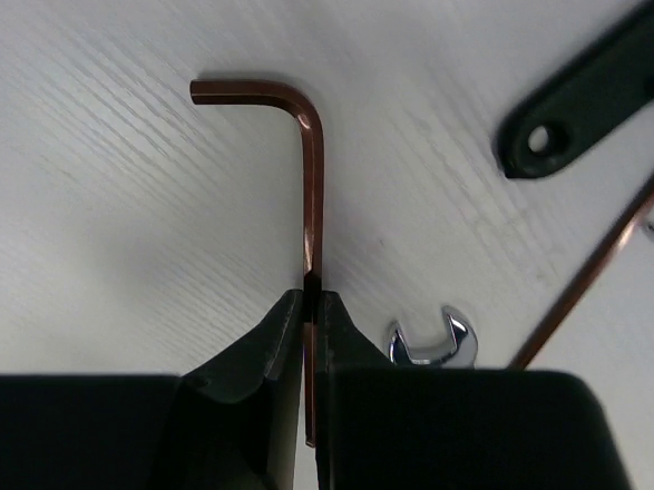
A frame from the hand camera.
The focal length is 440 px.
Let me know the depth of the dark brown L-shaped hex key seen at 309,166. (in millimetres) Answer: 127
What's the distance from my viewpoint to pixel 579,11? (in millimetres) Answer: 110
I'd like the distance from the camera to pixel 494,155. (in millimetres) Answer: 129
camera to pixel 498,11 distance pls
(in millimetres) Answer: 109
